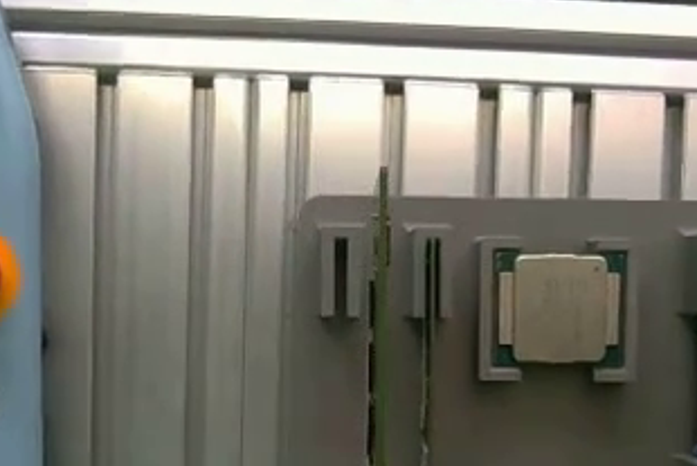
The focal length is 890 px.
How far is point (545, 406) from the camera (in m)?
0.372
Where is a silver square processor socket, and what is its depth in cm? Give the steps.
Location: (560, 289)
Endpoints: (560, 255), (560, 363)
Size in pixels = 363 - 255 = 108 px
Actual size ≈ 4.3 cm
Distance from the camera = focal length · actual size / size in pixels = 890 · 4.3 / 108 = 35.4 cm
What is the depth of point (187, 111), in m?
0.370
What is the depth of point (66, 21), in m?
0.368
